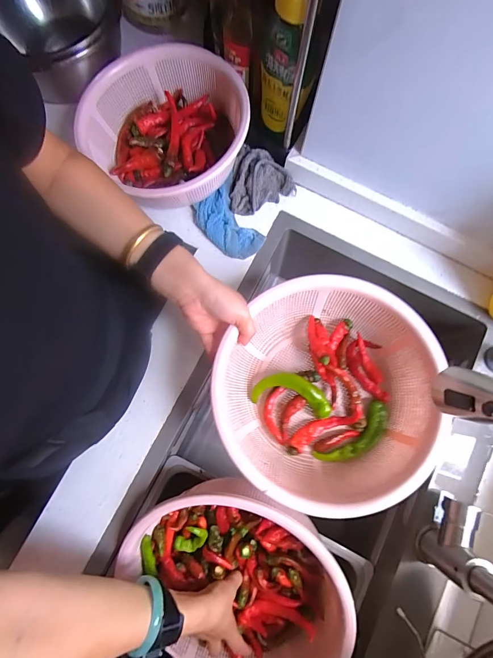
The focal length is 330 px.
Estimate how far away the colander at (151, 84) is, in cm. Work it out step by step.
Edges: (73, 126), (248, 126)
Actual size ≈ 26.7 cm
Size in pixels = 248 - 73 = 175 px
Depth = focal length · actual size / size in pixels = 330 · 26.7 / 175 = 50.3 cm
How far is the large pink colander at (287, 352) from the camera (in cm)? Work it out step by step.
Edges: (330, 274), (330, 518)
Actual size ≈ 32.3 cm
Size in pixels = 518 - 274 = 244 px
Depth = focal length · actual size / size in pixels = 330 · 32.3 / 244 = 43.7 cm
